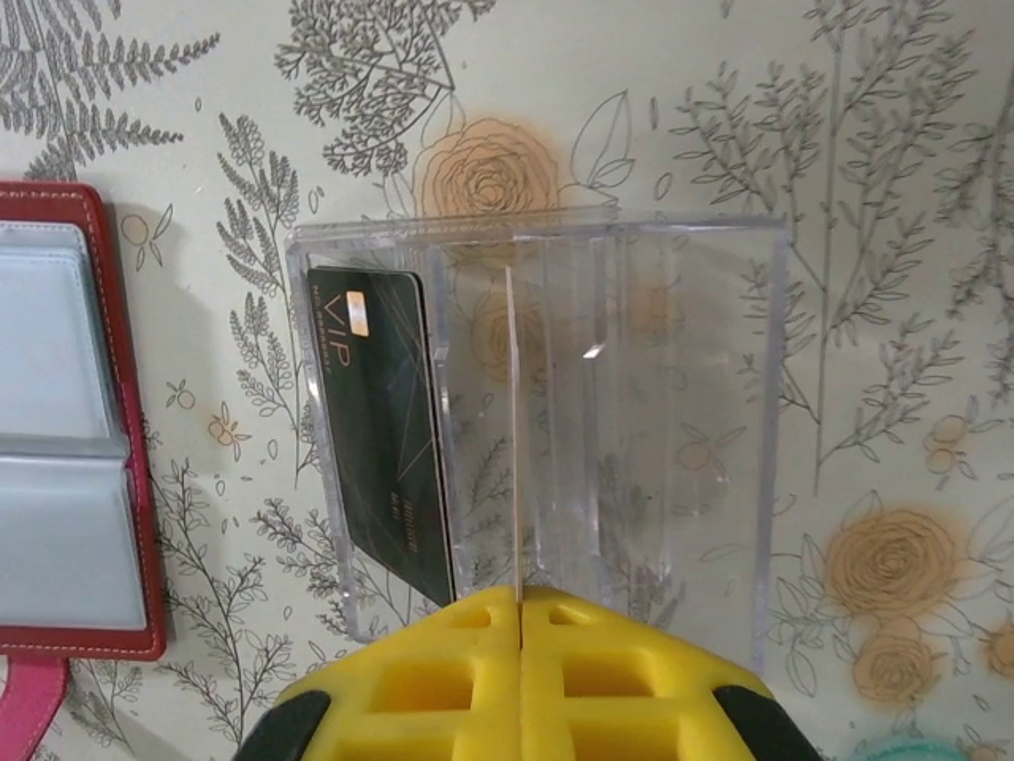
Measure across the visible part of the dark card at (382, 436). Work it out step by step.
True size: about 8.3 cm
Edges: (363, 270), (398, 576)
Size in pixels = sqrt((398 - 363)^2 + (576 - 270)^2) = 308 px
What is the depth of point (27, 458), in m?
0.190
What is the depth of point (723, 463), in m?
0.191
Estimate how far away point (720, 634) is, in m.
0.208
